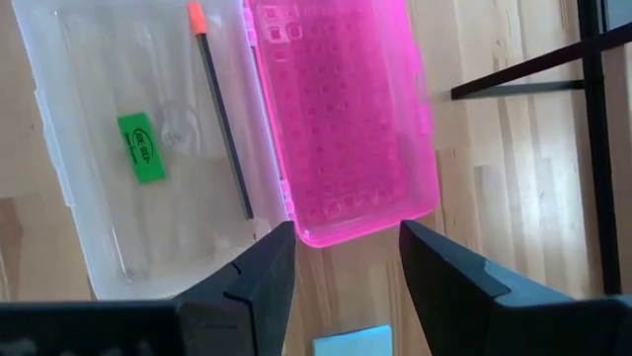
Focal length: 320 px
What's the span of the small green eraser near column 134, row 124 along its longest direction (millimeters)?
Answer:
50
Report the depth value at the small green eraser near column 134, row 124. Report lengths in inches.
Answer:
9.0
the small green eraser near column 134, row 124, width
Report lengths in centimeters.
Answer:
2.1
